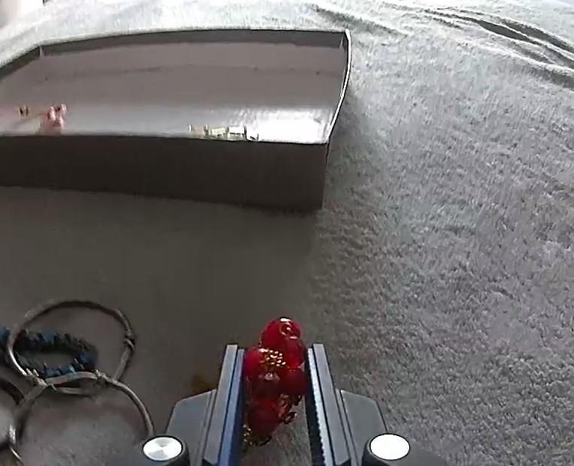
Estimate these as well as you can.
**From where this photo was taken, how far away is the spot at (131, 198)? In cm, please. Number only.**
22.7

**quick check: the spot at (27, 387) or the spot at (256, 153) closer to cam?**
spot at (27, 387)

**Which is farther away in this picture, the spot at (524, 184) or the spot at (452, 58)?**
spot at (452, 58)

**From the camera, how far is the spot at (106, 137)? In cm, please. Number only.**
20.5

**The spot at (382, 162) is how far from the camera? In cm, please. Number only.**
24.7

